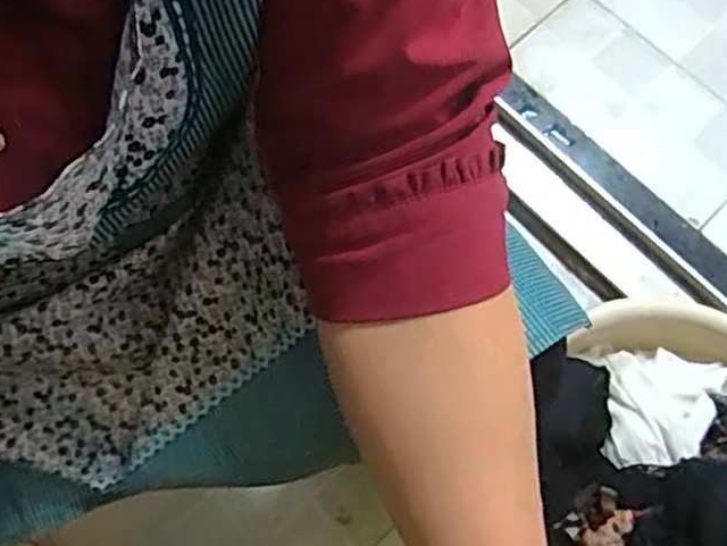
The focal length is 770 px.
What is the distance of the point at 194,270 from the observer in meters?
0.407

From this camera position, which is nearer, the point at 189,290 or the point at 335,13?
the point at 335,13

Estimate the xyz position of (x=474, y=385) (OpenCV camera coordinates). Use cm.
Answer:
(4.1, 4.1, 29.0)

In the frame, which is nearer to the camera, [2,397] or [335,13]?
[335,13]

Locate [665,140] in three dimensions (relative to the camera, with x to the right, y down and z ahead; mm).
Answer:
(356, -158, 903)

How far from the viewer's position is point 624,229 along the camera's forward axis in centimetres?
86.3

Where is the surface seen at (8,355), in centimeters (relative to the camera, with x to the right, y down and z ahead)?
(-17.8, 4.1, 38.8)

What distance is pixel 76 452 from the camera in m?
0.448

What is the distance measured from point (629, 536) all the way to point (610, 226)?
0.341 metres

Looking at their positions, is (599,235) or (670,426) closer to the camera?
(670,426)

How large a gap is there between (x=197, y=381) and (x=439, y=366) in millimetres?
175

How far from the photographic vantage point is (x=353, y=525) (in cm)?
81.9

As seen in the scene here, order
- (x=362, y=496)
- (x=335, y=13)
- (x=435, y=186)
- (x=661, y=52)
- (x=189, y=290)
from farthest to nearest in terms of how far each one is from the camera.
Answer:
1. (x=661, y=52)
2. (x=362, y=496)
3. (x=189, y=290)
4. (x=435, y=186)
5. (x=335, y=13)

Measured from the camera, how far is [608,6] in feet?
3.118

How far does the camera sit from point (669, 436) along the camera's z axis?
27.90 inches

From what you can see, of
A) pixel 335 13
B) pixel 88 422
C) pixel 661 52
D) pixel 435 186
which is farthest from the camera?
pixel 661 52

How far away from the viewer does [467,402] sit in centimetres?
29.0

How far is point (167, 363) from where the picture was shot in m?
0.418

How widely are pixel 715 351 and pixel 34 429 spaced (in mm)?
646

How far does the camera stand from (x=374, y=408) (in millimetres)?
305

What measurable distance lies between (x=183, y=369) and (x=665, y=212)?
0.650m

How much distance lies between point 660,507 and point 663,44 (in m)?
0.567

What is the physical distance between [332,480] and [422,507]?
55.8 centimetres
